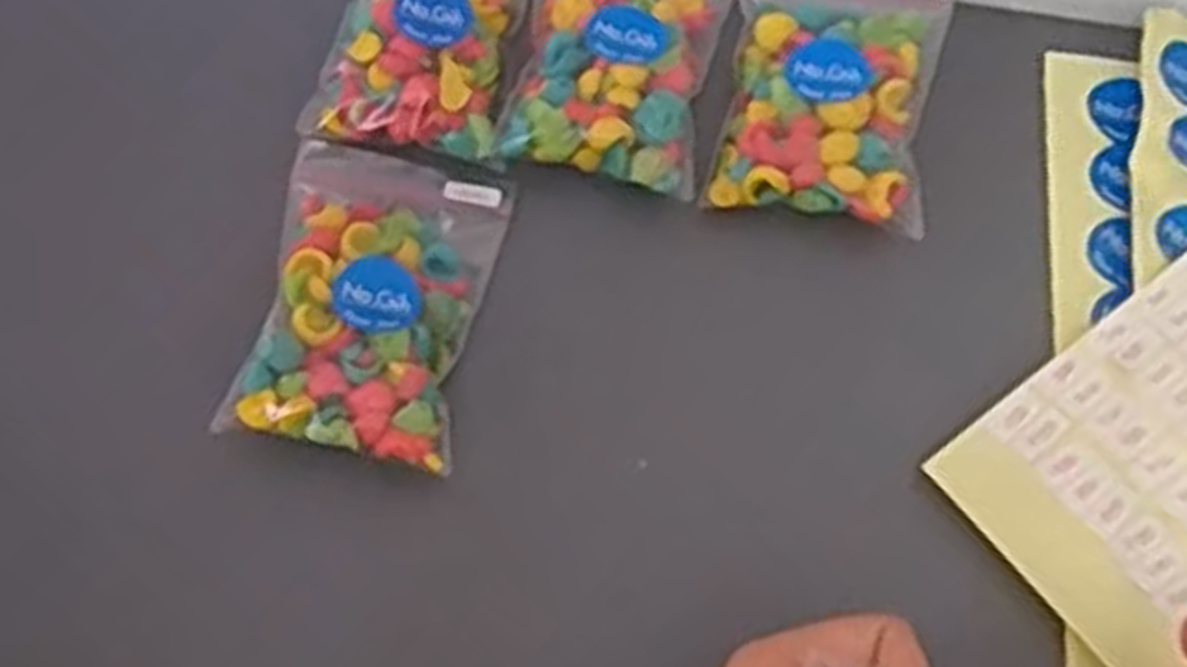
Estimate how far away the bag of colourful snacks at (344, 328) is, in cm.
43.6
